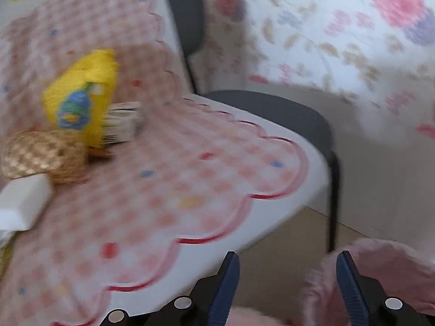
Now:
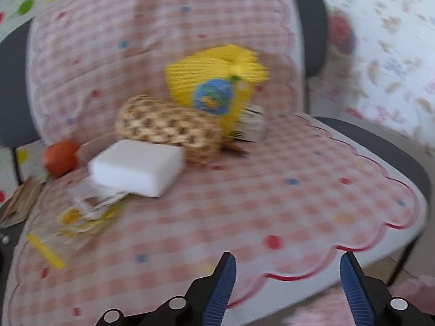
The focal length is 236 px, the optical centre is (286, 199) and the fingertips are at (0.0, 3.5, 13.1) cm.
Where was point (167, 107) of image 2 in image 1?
[34, 138]
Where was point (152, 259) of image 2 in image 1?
[28, 289]
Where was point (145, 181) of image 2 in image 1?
[15, 217]
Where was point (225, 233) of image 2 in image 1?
[73, 251]
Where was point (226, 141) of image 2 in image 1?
[95, 150]
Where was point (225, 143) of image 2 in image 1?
[93, 153]
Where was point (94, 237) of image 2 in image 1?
[0, 279]
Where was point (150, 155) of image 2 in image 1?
[19, 191]
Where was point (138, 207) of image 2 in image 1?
[23, 242]
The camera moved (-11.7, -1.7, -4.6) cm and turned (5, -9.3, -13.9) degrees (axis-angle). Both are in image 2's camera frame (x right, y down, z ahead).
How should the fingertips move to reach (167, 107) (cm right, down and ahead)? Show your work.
Same point in image 1: (34, 138)
Lens distortion: too large to triangulate
Depth ≈ 26.0 cm
Right of the camera ≈ -15.3 cm
Down from the camera ≈ -11.8 cm
Offset = (right, down, depth) - fingertips = (-15.3, -11.8, 26.0) - (0.0, 3.5, 13.1) = (-15.3, -15.3, 12.9) cm
Would the fingertips close on that exact spot? no
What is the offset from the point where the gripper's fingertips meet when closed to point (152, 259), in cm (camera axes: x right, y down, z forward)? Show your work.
Same point in image 1: (28, 289)
Lens distortion: too large to triangulate
Depth ≈ 18.0 cm
Right of the camera ≈ -11.9 cm
Down from the camera ≈ 5.3 cm
Offset = (right, down, depth) - fingertips = (-11.9, 5.3, 18.0) - (0.0, 3.5, 13.1) = (-11.9, 1.8, 4.9) cm
Would the fingertips close on that exact spot? no
